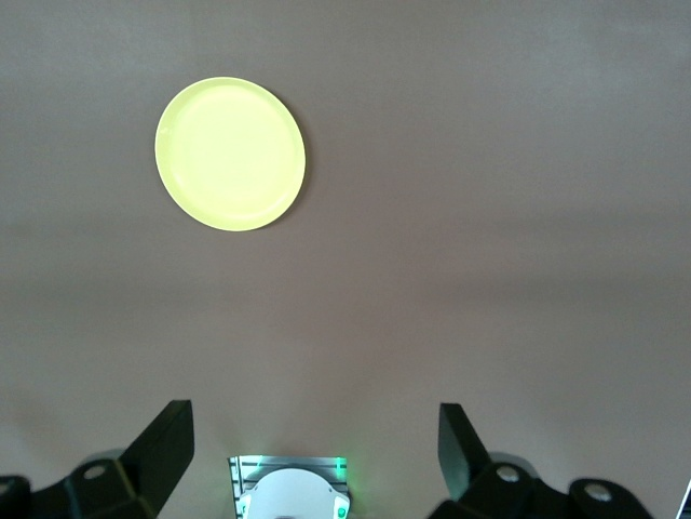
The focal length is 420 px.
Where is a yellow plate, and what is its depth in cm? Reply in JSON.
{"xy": [230, 152], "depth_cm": 52.7}
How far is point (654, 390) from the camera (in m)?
0.634
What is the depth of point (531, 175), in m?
0.530
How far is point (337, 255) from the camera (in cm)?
57.2
